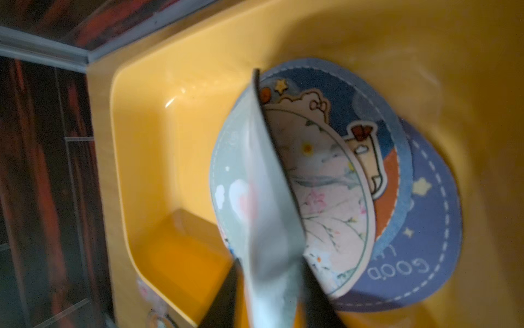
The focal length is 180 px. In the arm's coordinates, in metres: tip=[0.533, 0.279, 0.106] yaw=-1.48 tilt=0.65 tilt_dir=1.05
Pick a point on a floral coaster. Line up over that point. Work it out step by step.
Floral coaster: pixel (326, 199)
Spot straight below the gripper: (309, 218)
Offset right in the picture ≈ 0.013 m
Offset up in the picture ≈ 0.018 m
Picture right, in the arm's axes = (cos(yaw), sin(yaw)) = (cos(-1.48), sin(-1.48)) = (0.091, -0.996)
Picture up, in the arm's axes = (-sin(yaw), cos(yaw)) = (0.996, 0.091)
Move = offset right × picture right + offset up × picture up = 0.013 × (0.091, -0.996) + 0.018 × (0.996, 0.091) = (0.019, -0.011) m
Goal = tip + move = (0.533, 0.279) + (0.019, -0.011) = (0.552, 0.268) m
Length of the move = √(0.019² + (-0.011)²) = 0.022 m
Already lined up (within 0.02 m)? 0.022 ≥ 0.02, so no
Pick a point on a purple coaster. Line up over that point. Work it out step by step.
Purple coaster: pixel (424, 227)
Spot straight below the gripper: (309, 218)
Offset right in the picture ≈ 0.076 m
Offset up in the picture ≈ 0.007 m, after correcting for the viewing angle (in raw pixels, the point is below the landing spot)
Picture right, in the arm's axes = (cos(yaw), sin(yaw)) = (cos(-1.48), sin(-1.48)) = (0.091, -0.996)
Picture up, in the arm's axes = (-sin(yaw), cos(yaw)) = (0.996, 0.091)
Move = offset right × picture right + offset up × picture up = 0.076 × (0.091, -0.996) + 0.007 × (0.996, 0.091) = (0.014, -0.075) m
Goal = tip + move = (0.533, 0.279) + (0.014, -0.075) = (0.547, 0.204) m
Length of the move = √(0.014² + (-0.075)²) = 0.076 m
Already lined up (within 0.02 m)? 0.076 ≥ 0.02, so no
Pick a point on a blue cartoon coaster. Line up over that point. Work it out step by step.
Blue cartoon coaster: pixel (357, 96)
Spot straight below the gripper: (309, 218)
Offset right in the picture ≈ 0.032 m
Offset up in the picture ≈ 0.093 m
Picture right, in the arm's axes = (cos(yaw), sin(yaw)) = (cos(-1.48), sin(-1.48)) = (0.091, -0.996)
Picture up, in the arm's axes = (-sin(yaw), cos(yaw)) = (0.996, 0.091)
Move = offset right × picture right + offset up × picture up = 0.032 × (0.091, -0.996) + 0.093 × (0.996, 0.091) = (0.096, -0.023) m
Goal = tip + move = (0.533, 0.279) + (0.096, -0.023) = (0.629, 0.256) m
Length of the move = √(0.096² + (-0.023)²) = 0.099 m
Already lined up (within 0.02 m)? 0.099 ≥ 0.02, so no
